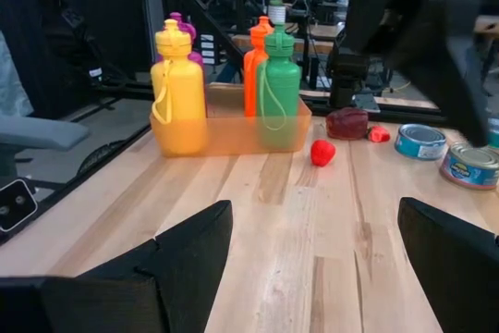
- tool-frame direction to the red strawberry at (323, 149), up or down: Down.
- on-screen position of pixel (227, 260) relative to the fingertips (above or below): Below.
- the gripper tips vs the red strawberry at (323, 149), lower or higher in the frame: Lower.
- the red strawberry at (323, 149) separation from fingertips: 0.37 metres.
